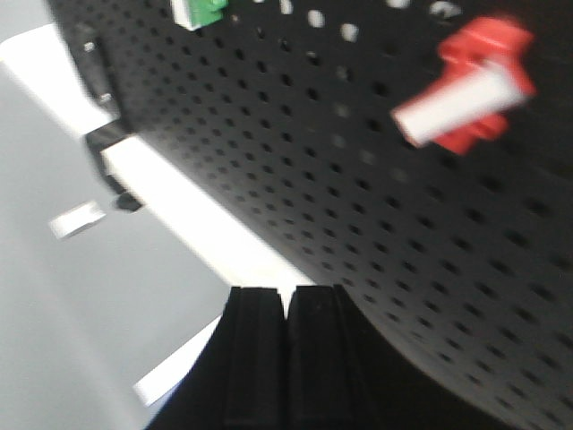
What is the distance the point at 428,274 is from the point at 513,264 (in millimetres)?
42

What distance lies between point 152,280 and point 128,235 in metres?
0.20

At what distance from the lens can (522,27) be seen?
0.13 m

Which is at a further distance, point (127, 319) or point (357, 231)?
point (127, 319)

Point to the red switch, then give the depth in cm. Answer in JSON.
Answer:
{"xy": [466, 85], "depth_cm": 13.6}

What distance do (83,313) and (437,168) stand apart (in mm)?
1231

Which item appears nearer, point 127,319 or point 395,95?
point 395,95

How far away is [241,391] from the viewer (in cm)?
7.3

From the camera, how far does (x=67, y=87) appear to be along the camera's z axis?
1.522 feet

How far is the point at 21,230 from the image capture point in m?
1.51

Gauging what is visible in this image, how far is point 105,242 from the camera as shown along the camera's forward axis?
4.477 feet

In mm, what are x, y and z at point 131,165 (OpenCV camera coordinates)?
(-135, -31, 386)

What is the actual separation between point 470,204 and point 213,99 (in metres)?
0.16

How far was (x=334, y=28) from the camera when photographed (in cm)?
17.4

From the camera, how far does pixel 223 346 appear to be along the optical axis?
85 millimetres

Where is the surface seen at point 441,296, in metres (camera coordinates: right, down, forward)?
(0.071, 0.044, 0.205)

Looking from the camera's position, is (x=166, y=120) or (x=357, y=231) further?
(x=166, y=120)

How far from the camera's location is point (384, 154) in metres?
0.19
